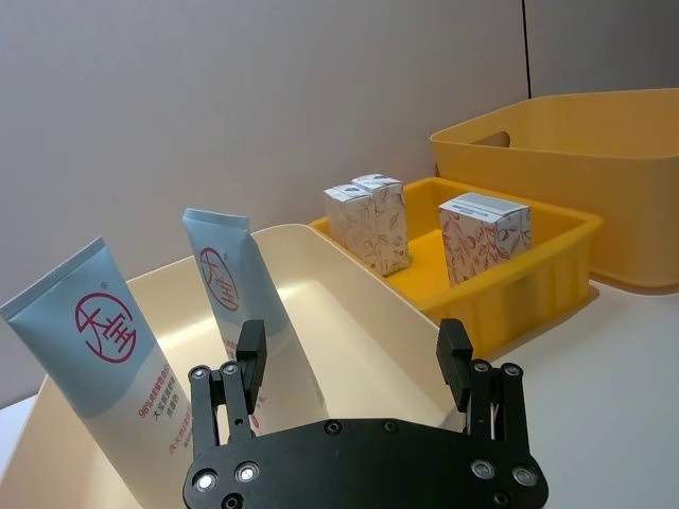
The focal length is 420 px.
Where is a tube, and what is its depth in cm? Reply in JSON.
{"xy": [79, 318], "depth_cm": 19.7}
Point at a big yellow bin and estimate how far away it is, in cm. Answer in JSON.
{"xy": [630, 167], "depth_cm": 29.6}
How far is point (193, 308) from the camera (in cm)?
46.9
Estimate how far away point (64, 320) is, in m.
0.188
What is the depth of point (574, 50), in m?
0.576
